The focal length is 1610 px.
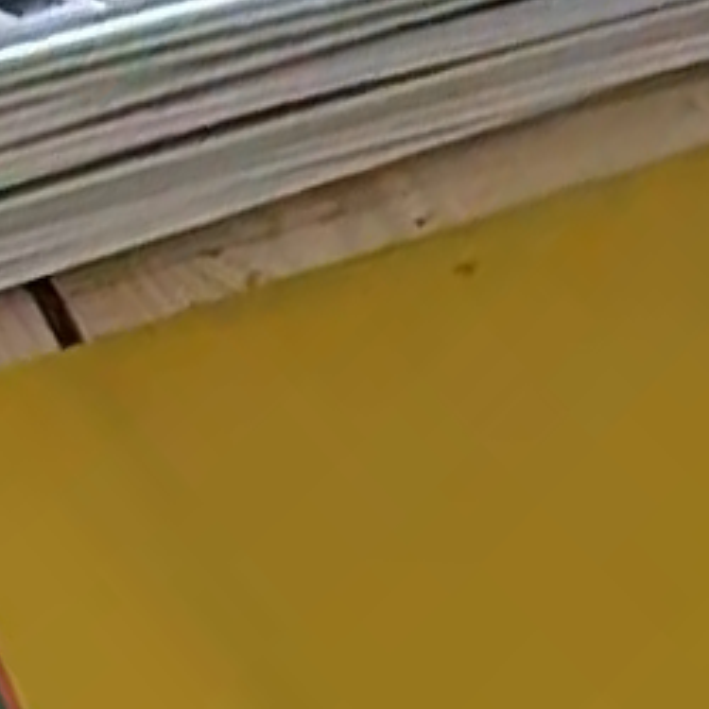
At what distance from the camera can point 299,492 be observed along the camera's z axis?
1.407 feet

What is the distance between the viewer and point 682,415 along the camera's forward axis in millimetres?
465

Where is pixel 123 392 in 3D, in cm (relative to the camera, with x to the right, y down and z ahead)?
(-5.6, 0.9, 38.8)

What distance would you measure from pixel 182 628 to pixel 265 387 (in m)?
0.068

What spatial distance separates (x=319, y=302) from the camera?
41.1 centimetres

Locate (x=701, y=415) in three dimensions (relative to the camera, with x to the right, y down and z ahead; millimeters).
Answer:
(100, 17, 466)

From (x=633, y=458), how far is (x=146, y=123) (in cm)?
17.8

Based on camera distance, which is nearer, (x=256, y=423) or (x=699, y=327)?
(x=256, y=423)

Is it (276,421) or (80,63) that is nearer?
(80,63)

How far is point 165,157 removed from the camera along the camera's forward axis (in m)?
0.379

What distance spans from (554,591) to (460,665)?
3.4 centimetres

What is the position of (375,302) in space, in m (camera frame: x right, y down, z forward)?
(0.005, -0.014, 0.422)

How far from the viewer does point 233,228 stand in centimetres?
40.4

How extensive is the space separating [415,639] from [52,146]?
0.175m

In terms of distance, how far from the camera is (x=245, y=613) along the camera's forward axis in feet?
1.414

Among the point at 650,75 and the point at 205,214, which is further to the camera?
the point at 650,75

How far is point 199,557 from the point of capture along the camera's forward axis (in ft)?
1.376

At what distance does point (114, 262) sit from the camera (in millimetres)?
389

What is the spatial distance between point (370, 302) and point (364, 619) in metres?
0.089

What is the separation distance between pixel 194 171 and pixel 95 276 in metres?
0.035

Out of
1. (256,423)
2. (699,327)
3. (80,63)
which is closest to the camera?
(80,63)

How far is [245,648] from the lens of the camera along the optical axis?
1.422 ft

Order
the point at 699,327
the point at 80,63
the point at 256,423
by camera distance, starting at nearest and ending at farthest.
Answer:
the point at 80,63
the point at 256,423
the point at 699,327
